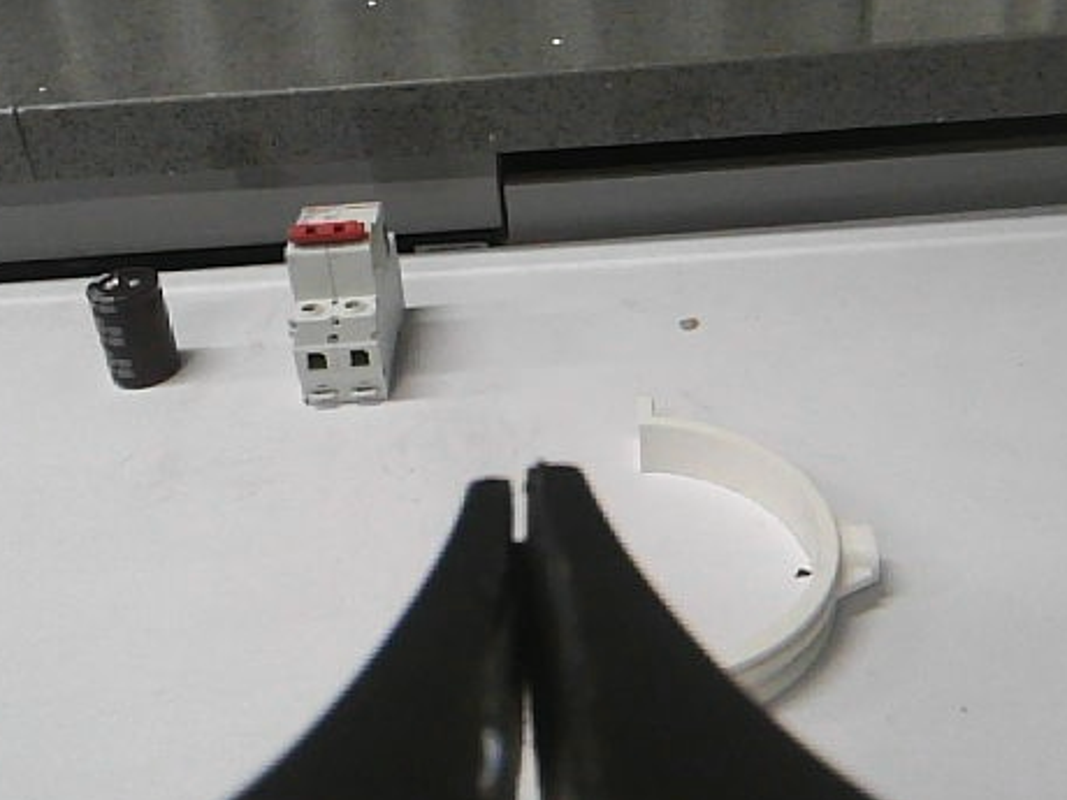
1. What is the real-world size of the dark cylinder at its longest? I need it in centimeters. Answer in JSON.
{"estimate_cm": 5.3}
